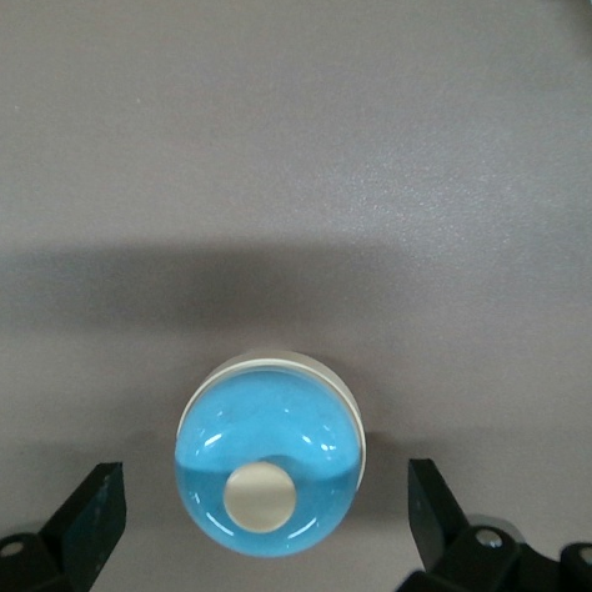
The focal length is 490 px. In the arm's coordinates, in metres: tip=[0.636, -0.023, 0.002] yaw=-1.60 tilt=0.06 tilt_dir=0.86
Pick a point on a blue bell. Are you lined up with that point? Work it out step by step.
Blue bell: at (269, 457)
Going straight down, the gripper lands at: (265, 470)
Offset right in the image ≈ 0.005 m
Offset up in the image ≈ 0.016 m
Image right, in the arm's axes = (cos(yaw), sin(yaw)) = (cos(-1.60), sin(-1.60)) = (-0.029, -1.000)
Image up, in the arm's axes = (-sin(yaw), cos(yaw)) = (1.000, -0.029)
Move = offset right × image right + offset up × image up = 0.005 × (-0.029, -1.000) + 0.016 × (1.000, -0.029) = (0.016, -0.005) m
New position = tip + move = (0.636, -0.023) + (0.016, -0.005) = (0.652, -0.028) m
Length of the move = √(0.016² + (-0.005)²) = 0.017 m
Lined up (within 0.02 m)? 0.017 < 0.02, so yes
